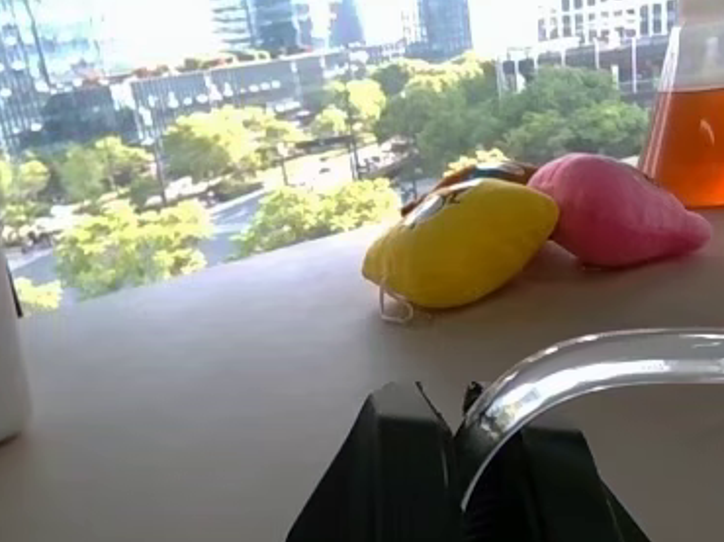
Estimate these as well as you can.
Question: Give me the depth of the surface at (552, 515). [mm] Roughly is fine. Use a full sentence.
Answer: From the lens, the surface at (552, 515) is about 69 millimeters away.

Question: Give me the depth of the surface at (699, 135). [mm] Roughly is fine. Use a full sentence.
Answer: From the lens, the surface at (699, 135) is about 499 millimeters away.

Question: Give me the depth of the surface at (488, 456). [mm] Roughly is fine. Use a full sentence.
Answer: From the lens, the surface at (488, 456) is about 79 millimeters away.

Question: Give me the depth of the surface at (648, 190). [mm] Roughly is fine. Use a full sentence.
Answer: From the lens, the surface at (648, 190) is about 426 millimeters away.

